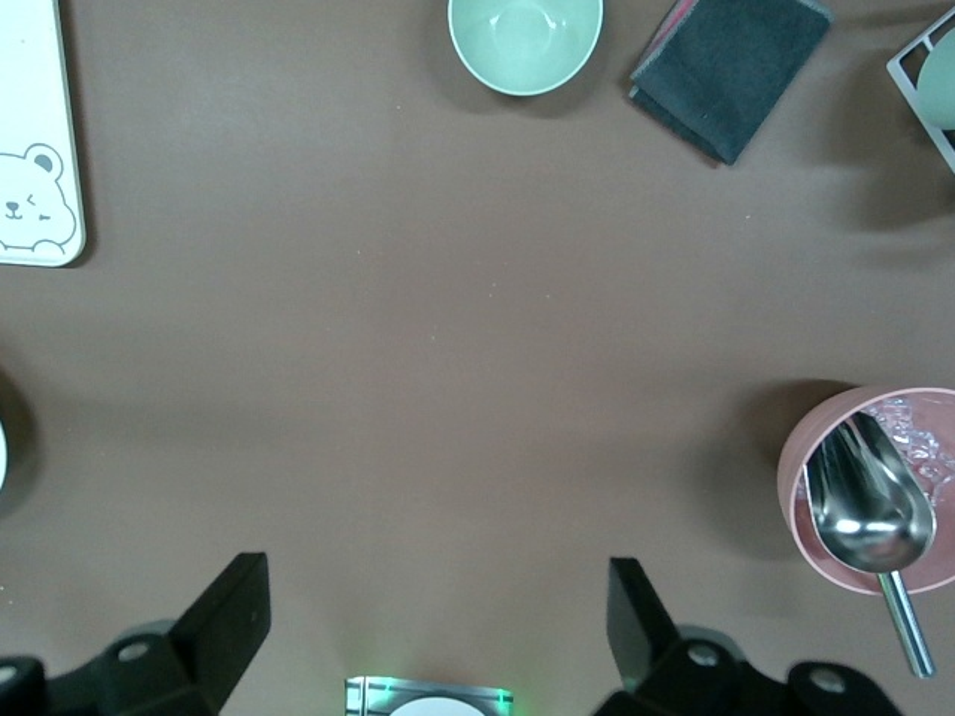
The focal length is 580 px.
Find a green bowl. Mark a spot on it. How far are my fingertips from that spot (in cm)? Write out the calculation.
Where the fingertips would meet: pixel (443, 570), depth ~ 16.4 cm
Green bowl: pixel (523, 45), depth ~ 49.0 cm
Forward = object depth - fingertip depth = 49.0 - 16.4 = 32.6 cm
Right of the fingertips ~ 4.6 cm
Down from the fingertips ~ -32.9 cm
Distance = sqrt(forward**2 + right**2 + down**2) = sqrt(32.6**2 + 4.6**2 + (-32.9)**2) = 46.5 cm
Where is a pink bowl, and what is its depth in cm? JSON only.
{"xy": [933, 403], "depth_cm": 53.0}
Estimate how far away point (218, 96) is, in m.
0.52
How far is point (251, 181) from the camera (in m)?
0.54
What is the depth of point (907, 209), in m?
0.53
